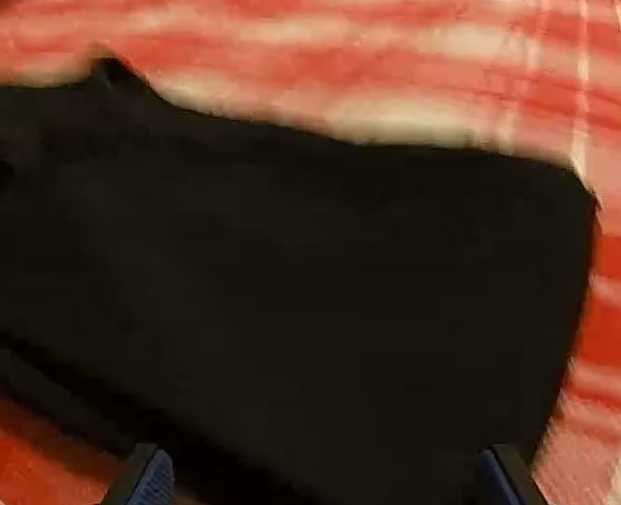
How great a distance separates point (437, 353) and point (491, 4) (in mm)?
442

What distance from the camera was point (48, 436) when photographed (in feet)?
0.55

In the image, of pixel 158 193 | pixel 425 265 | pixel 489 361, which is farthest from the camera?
pixel 158 193

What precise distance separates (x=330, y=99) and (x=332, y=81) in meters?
0.03

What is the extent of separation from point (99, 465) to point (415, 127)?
21.6cm

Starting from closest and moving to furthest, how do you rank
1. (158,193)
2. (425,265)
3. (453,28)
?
(425,265), (158,193), (453,28)

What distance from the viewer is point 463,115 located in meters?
0.29

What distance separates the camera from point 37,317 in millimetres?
189

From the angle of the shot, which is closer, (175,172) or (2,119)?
(175,172)

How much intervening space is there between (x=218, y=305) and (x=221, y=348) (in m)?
0.02

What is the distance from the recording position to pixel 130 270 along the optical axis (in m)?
0.20

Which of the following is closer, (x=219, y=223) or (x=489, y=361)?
(x=489, y=361)

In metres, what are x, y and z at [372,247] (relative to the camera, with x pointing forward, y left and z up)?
(0.198, -0.021, 0.002)

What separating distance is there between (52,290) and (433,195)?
14.6 centimetres

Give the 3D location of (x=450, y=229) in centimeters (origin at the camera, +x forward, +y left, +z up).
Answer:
(19.9, -4.9, 0.8)

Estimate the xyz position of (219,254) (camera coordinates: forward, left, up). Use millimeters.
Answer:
(203, 32, -1)

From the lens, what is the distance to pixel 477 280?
18.2 cm

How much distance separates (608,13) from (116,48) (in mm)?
461

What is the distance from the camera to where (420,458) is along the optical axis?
14.0 cm

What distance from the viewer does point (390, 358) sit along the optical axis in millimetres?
164

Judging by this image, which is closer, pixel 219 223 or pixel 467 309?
pixel 467 309

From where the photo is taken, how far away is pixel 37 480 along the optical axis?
0.16 metres

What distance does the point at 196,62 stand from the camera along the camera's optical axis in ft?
1.35
